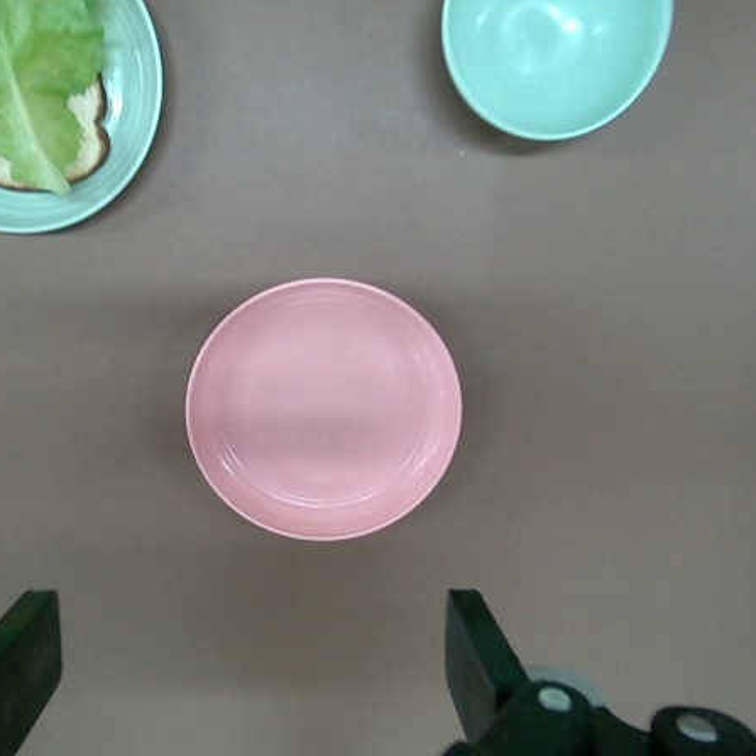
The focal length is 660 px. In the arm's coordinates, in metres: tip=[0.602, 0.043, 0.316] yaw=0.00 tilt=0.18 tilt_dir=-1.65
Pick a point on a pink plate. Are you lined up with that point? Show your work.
Pink plate: at (322, 399)
Spot straight below the gripper: (288, 324)
Gap right in the image ≈ 0.024 m
Gap up in the image ≈ -0.059 m
Image right, in the arm's axes = (cos(yaw), sin(yaw)) = (cos(0.00), sin(0.00)) = (1.000, 0.000)
Image up, in the arm's axes = (-sin(yaw), cos(yaw)) = (0.000, 1.000)
Move = gap right × image right + gap up × image up = 0.024 × (1.000, 0.000) + (-0.059) × (0.000, 1.000) = (0.024, -0.059) m
Goal = tip + move = (0.602, 0.043) + (0.024, -0.059) = (0.626, -0.016) m
Length of the move = √(0.024² + (-0.059)²) = 0.064 m
Lined up (within 0.02 m)? 0.064 ≥ 0.02, so no
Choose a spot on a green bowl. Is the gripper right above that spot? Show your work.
Green bowl: at (555, 29)
Spot straight below the gripper: (288, 324)
Gap right in the image ≈ 0.177 m
Gap up in the image ≈ 0.194 m
Image right, in the arm's axes = (cos(yaw), sin(yaw)) = (cos(0.00), sin(0.00)) = (1.000, 0.000)
Image up, in the arm's axes = (-sin(yaw), cos(yaw)) = (0.000, 1.000)
Move = gap right × image right + gap up × image up = 0.177 × (1.000, 0.000) + 0.194 × (0.000, 1.000) = (0.177, 0.194) m
Goal = tip + move = (0.602, 0.043) + (0.177, 0.194) = (0.779, 0.237) m
Length of the move = √(0.177² + 0.194²) = 0.263 m
Lined up (within 0.02 m)? 0.263 ≥ 0.02, so no
